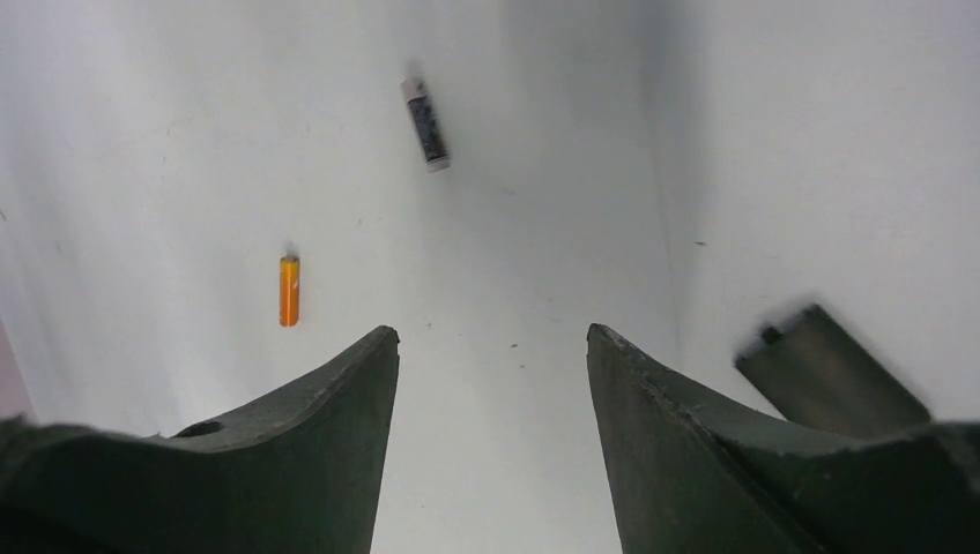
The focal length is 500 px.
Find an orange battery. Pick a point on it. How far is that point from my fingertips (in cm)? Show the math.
Where the fingertips would meet: pixel (492, 336), depth: about 14.9 cm
Orange battery: pixel (290, 262), depth: about 29.1 cm
Forward = object depth - fingertip depth = 29.1 - 14.9 = 14.2 cm
Right of the fingertips: about -11.9 cm
Down from the fingertips: about -2.7 cm
Straight-line distance = sqrt(forward^2 + right^2 + down^2) = sqrt(14.2^2 + (-11.9)^2 + (-2.7)^2) = 18.7 cm
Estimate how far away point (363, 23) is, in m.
0.236
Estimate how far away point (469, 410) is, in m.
0.267
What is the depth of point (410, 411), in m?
0.287
